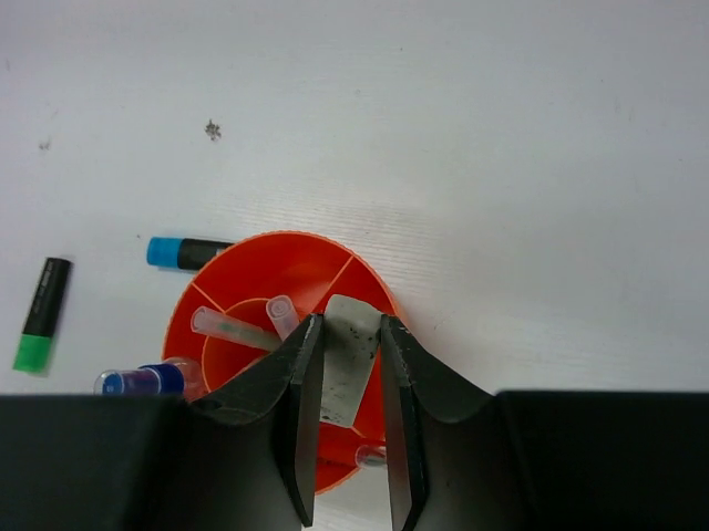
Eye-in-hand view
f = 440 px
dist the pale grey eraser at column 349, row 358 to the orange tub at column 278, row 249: 143 mm
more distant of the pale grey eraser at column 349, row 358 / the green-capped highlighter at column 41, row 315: the green-capped highlighter
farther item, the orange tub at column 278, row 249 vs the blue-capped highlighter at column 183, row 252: the blue-capped highlighter
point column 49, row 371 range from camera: 389 mm
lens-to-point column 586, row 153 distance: 320 mm
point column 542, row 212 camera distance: 318 mm
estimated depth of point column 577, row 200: 314 mm
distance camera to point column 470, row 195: 334 mm
